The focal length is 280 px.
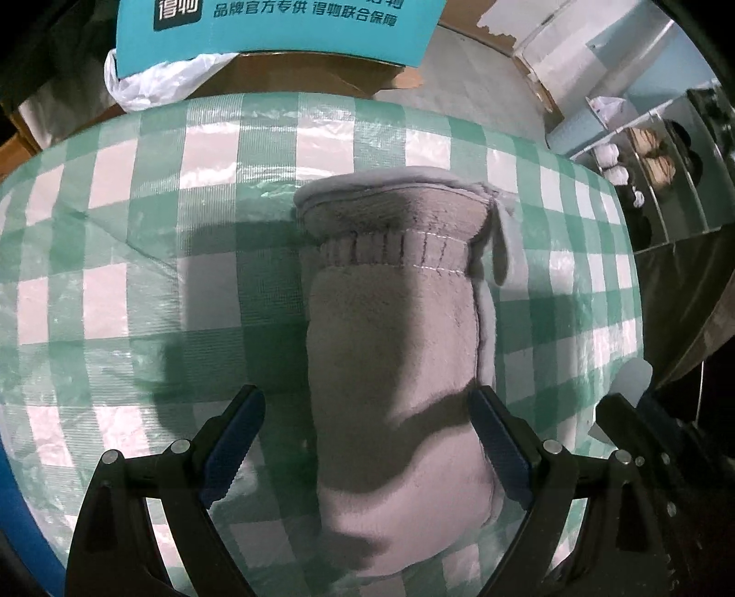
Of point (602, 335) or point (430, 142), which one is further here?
point (602, 335)

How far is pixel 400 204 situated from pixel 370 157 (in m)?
0.071

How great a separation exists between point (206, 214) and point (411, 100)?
0.787m

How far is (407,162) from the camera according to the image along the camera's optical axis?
0.459ft

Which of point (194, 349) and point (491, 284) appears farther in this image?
point (491, 284)

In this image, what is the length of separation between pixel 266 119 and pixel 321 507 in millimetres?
184

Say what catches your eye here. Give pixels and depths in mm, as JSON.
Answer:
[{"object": "mitten", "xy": [400, 368], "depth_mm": 89}]

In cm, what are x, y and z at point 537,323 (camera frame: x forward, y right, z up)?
(17.5, 12.3, -1.0)

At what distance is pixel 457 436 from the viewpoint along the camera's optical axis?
0.338ft

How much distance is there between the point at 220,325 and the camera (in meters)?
0.115

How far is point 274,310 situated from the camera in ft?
0.407

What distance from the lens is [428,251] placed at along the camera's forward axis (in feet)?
0.295

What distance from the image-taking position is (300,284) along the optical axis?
128mm

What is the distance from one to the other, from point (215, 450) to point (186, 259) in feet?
0.282

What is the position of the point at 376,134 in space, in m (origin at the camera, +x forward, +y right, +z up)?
(0.132, 0.006, 0.095)

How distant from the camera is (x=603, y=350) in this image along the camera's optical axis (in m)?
0.195

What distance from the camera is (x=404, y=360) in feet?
0.293

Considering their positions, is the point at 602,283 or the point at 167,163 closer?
the point at 167,163
